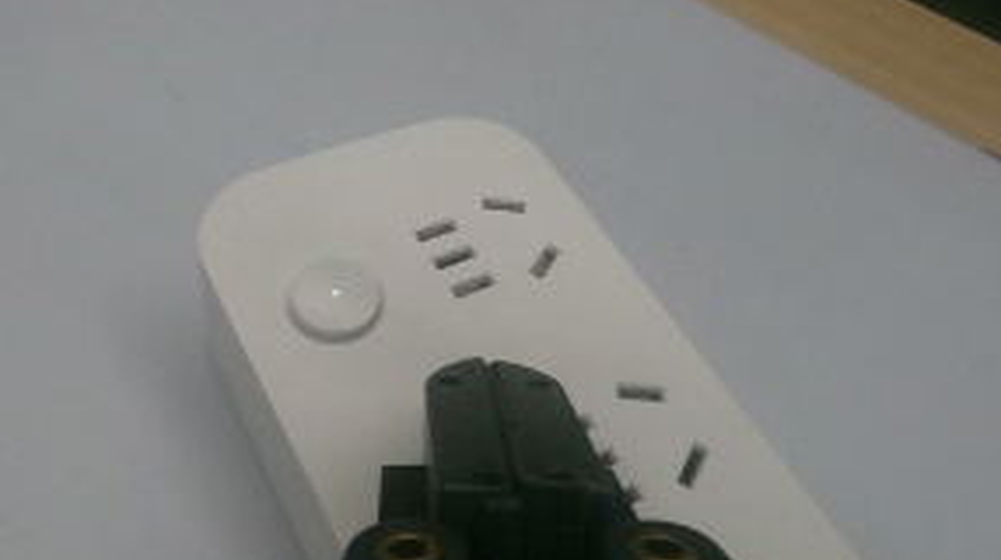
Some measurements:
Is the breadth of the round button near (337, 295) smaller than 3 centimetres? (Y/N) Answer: Y
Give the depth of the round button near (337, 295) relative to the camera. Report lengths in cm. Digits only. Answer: 12
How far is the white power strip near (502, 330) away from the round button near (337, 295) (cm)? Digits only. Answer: 3
